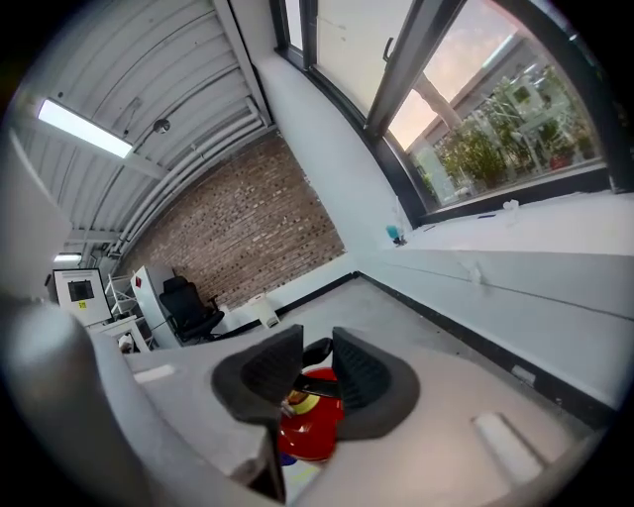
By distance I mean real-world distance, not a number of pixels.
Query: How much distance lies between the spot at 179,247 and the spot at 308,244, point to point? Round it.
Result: 2.2 m
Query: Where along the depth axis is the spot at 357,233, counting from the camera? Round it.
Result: 1.2 m
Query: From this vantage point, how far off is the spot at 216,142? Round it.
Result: 1.5 m
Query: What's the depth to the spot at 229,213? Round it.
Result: 1.9 m
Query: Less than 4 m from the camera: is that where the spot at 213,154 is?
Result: Yes
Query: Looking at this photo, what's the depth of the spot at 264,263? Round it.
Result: 2.0 m
